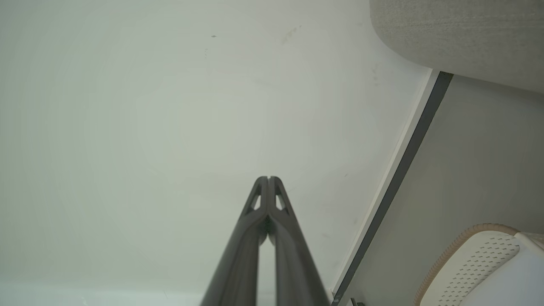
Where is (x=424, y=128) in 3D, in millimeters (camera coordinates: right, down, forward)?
(439, -115, 584)

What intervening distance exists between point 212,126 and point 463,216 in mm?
654

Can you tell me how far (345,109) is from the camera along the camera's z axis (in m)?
0.546

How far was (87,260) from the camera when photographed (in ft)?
2.570

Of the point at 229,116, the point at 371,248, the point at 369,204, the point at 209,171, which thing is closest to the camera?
the point at 229,116

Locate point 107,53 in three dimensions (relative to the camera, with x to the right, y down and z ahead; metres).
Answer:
(-0.362, -0.256, 0.443)

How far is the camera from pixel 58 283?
84.3cm

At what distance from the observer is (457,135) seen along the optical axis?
0.495 m

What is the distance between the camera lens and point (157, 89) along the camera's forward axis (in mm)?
490

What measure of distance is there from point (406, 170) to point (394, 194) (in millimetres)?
96

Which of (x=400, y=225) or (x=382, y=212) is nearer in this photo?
(x=400, y=225)

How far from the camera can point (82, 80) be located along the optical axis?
465 mm

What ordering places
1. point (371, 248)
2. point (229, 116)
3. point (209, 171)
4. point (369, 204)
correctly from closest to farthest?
point (229, 116) < point (209, 171) < point (369, 204) < point (371, 248)

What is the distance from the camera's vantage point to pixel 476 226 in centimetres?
30.9

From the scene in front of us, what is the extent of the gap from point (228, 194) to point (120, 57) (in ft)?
1.446

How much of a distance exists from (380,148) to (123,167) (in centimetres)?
75.3

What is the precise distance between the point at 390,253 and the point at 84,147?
100.3 centimetres

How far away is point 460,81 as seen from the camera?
48.9cm

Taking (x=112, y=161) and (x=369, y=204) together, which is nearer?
(x=112, y=161)

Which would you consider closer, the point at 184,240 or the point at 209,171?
the point at 209,171

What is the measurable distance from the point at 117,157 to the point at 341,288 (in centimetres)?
106.3

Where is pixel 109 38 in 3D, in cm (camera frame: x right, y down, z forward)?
(-34.7, -28.1, 42.8)

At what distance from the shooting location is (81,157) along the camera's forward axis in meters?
0.564
